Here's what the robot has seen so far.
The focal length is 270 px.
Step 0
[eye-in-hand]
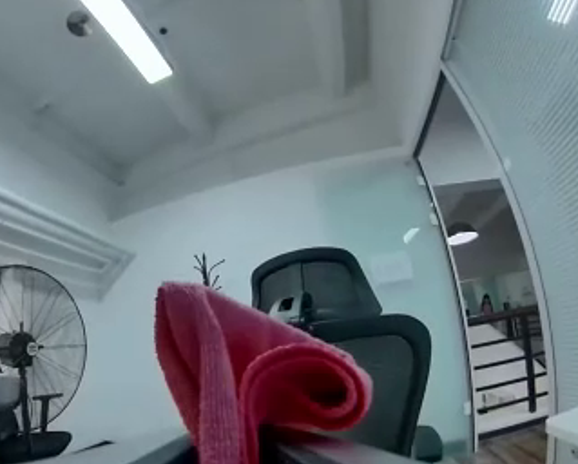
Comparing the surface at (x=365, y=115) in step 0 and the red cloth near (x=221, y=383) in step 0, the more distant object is the surface at (x=365, y=115) in step 0.
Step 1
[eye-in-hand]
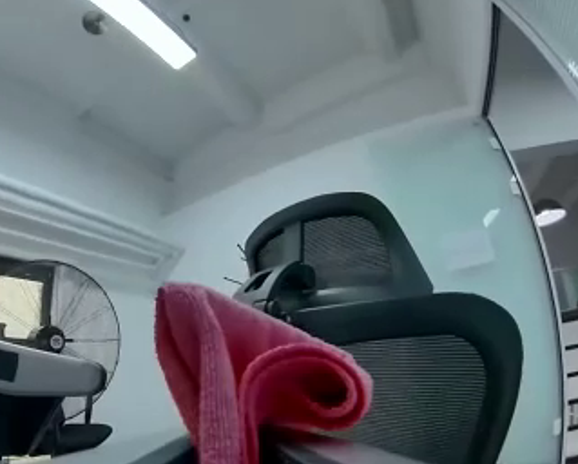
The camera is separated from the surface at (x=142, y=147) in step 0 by 9.6 ft.
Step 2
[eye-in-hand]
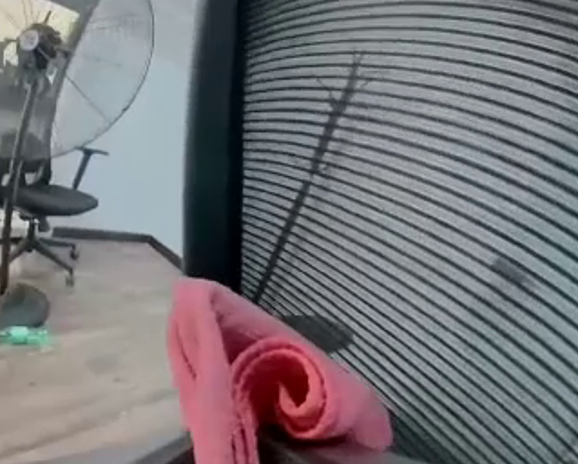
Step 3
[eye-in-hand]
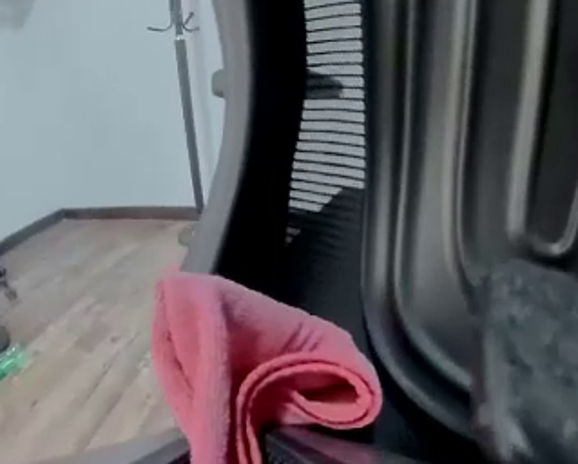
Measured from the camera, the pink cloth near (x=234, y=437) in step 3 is 0.2 ft away.
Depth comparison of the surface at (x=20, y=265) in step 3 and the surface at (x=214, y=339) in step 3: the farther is the surface at (x=20, y=265) in step 3.
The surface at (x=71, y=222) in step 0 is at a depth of 6.2 ft.
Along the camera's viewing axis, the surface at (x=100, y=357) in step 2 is 2.8 ft out.
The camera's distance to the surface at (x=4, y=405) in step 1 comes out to 0.3 ft.
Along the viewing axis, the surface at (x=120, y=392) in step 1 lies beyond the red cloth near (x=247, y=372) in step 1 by 6.1 ft.
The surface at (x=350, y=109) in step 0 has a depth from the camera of 9.0 ft.
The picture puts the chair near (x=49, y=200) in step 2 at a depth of 3.5 ft.
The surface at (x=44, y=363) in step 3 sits 1.9 ft from the camera.
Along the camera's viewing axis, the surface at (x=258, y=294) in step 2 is 0.4 ft out.
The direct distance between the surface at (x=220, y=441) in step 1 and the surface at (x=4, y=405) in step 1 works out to 0.6 ft.
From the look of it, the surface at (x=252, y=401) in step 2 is 0.3 ft from the camera.
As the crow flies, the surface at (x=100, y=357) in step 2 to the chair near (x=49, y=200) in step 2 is 2.8 ft.
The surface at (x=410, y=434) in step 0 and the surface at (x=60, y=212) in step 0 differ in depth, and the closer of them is the surface at (x=410, y=434) in step 0.
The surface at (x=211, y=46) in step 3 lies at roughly 4.3 ft from the camera.
